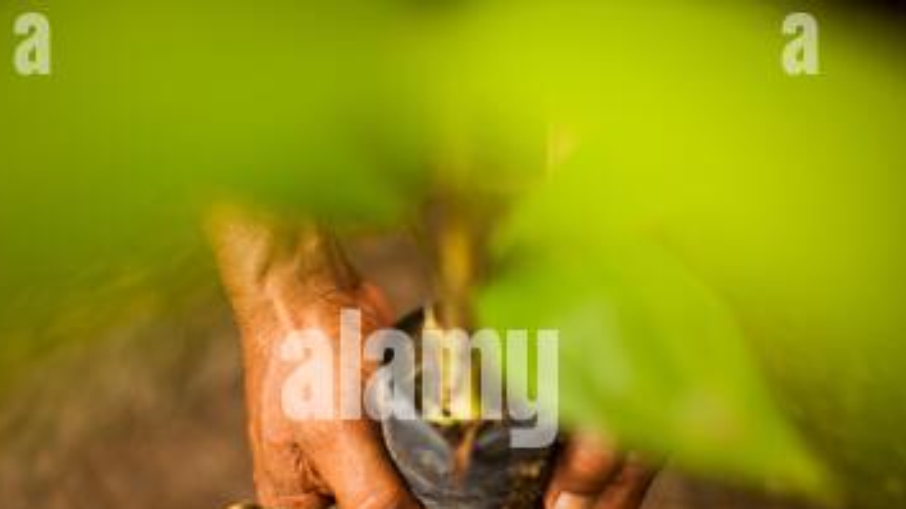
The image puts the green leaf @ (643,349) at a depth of 0.452m.
